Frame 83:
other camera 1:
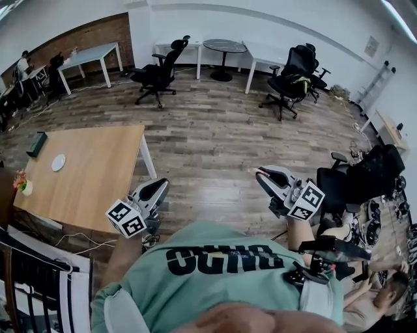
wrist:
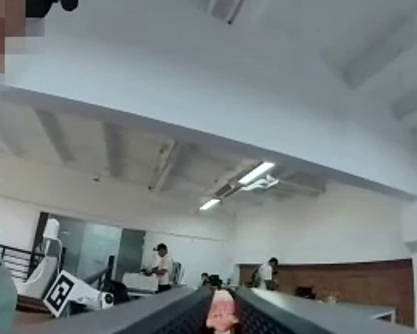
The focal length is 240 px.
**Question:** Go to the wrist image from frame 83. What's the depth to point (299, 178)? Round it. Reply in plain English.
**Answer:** Looks like 453 cm.

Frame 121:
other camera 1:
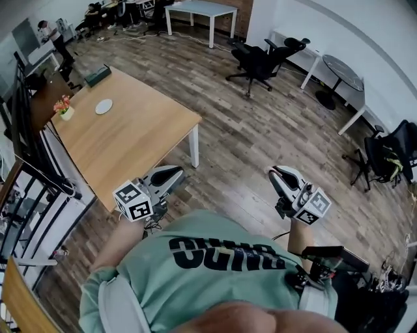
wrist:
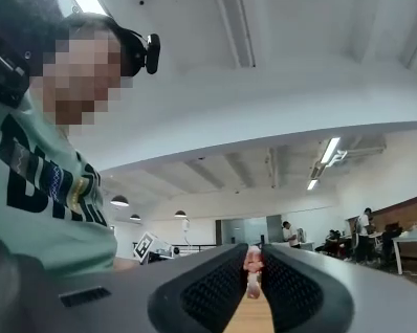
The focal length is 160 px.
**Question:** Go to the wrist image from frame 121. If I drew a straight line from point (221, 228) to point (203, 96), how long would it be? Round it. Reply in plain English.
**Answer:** Around 487 cm.

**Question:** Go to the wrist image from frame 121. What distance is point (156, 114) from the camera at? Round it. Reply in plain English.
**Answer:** Depth: 241 cm.

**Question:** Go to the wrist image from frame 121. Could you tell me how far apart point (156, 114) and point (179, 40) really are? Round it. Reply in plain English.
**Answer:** That's roughly 113 cm.

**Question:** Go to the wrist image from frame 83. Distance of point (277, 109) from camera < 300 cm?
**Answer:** Yes

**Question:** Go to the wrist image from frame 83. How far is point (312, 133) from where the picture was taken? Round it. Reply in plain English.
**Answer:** Roughly 197 cm from the viewpoint.

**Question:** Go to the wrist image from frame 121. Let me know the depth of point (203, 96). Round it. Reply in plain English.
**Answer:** Depth: 210 cm.

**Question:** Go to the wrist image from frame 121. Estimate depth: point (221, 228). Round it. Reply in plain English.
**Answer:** Depth: 569 cm.

